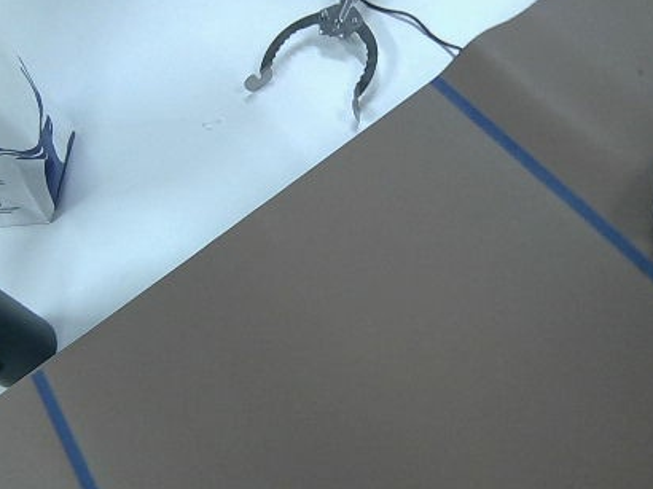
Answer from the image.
<question>Distance of the surface at column 521, row 403 from the lens? Answer in a sentence.</question>
<answer>From the viewpoint of this photo, the surface at column 521, row 403 is 19.3 inches away.</answer>
<question>how far away is the surface at column 582, row 281 from the camera in this shot
Answer in a sentence.</question>
<answer>The surface at column 582, row 281 appears at a camera distance of 20.5 inches.</answer>
<question>please estimate depth for the surface at column 647, row 64
Answer in a sentence.</question>
<answer>The depth of the surface at column 647, row 64 is 23.3 inches.</answer>
<question>Taking depth into account, what's the distance between the surface at column 120, row 457 and the surface at column 534, row 48? Reply in plain English.</question>
<answer>Straight-line distance, the surface at column 120, row 457 to the surface at column 534, row 48: 18.2 inches.</answer>
<question>How far off is the surface at column 484, row 338 from whoever took this picture? Answer in a sentence.</question>
<answer>The surface at column 484, row 338 lies at roughly 20.4 inches from the camera.</answer>
<question>Distance, the surface at column 123, row 414 to the surface at column 647, row 64? Answer in a sentence.</question>
<answer>The direct distance between the surface at column 123, row 414 and the surface at column 647, row 64 works out to 19.4 inches.</answer>
<question>For this image, determine the depth of the surface at column 120, row 457. Answer in a sentence.</question>
<answer>As far as I can tell, the surface at column 120, row 457 is 21.2 inches from the camera.</answer>
<question>Depth to the surface at column 534, row 48, please. Answer in a sentence.</question>
<answer>The depth of the surface at column 534, row 48 is 24.5 inches.</answer>
